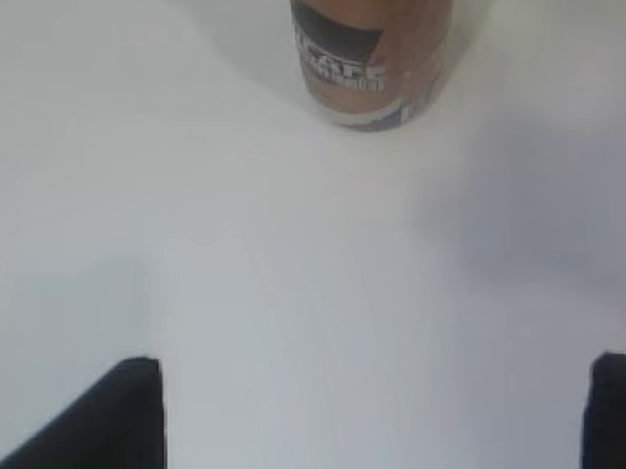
Prompt: How far back from the lens is the surface at (75, 11) (inches)?
Response: The distance from the camera to the surface at (75, 11) is 14.9 in.

Prompt: Roughly how far is the surface at (122, 204) from the surface at (136, 285) in the actual scene (inches)?
Response: From the surface at (122, 204) to the surface at (136, 285) it is 1.4 in.

Prompt: What's the as-the-crow-flies distance from the surface at (75, 11) to the surface at (213, 119) (inches)?
Response: The estimated distance from the surface at (213, 119) to the surface at (75, 11) is 3.2 in.

Prompt: If I'm looking through this camera, how far away is the surface at (213, 119) (inches)?
Response: The distance from the camera to the surface at (213, 119) is 14.3 in.

Prompt: I want to know how far the surface at (122, 204) is from the camera. I need it in inches.
Response: From the viewpoint of this photo, the surface at (122, 204) is 14.0 in away.

Prompt: Report the depth value at the surface at (136, 285). I need it in inches.
Response: From where the picture was taken, the surface at (136, 285) is about 13.6 in away.

Prompt: Guess how far the surface at (54, 278) is from the lens. I need it in inches.
Response: Relative to the camera, the surface at (54, 278) sits at a depth of 13.8 in.

